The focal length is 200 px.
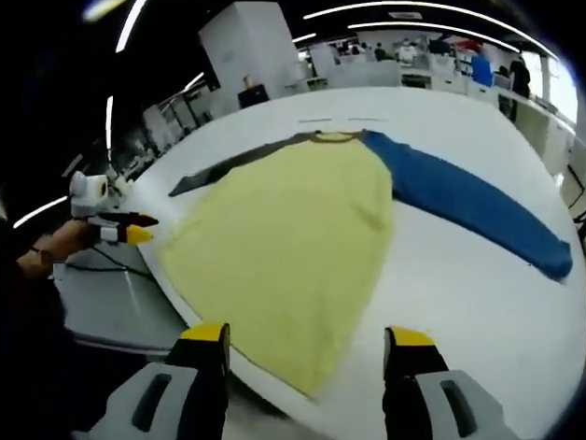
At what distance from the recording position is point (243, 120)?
0.928m

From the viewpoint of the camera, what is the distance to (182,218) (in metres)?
0.391

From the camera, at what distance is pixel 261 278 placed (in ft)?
0.693

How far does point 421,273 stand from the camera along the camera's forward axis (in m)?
0.152

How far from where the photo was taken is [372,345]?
12.7 cm

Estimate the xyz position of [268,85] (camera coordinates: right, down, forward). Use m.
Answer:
(-0.410, -2.129, 2.597)

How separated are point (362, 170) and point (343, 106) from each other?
18.26 inches

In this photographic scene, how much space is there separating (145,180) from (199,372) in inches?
53.17

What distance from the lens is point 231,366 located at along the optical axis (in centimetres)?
15.1

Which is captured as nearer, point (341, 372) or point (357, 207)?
point (341, 372)

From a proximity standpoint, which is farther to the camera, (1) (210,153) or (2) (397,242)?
(1) (210,153)

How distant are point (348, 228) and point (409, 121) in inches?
14.80

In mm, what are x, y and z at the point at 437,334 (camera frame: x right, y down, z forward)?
(117, 91, 109)

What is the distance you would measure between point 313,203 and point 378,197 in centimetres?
8.7

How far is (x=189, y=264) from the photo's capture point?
0.273m

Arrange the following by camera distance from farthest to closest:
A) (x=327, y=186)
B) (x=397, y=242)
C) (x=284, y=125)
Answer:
1. (x=284, y=125)
2. (x=327, y=186)
3. (x=397, y=242)

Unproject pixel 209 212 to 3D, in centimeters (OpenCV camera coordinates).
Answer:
(-15.8, -1.6, 35.3)

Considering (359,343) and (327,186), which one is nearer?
(359,343)

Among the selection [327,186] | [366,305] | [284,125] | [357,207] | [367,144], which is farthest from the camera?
[284,125]

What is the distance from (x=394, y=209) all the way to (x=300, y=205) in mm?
123

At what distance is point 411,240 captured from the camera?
17.9 centimetres

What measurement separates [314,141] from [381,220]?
266mm

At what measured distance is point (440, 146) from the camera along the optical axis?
0.276 metres
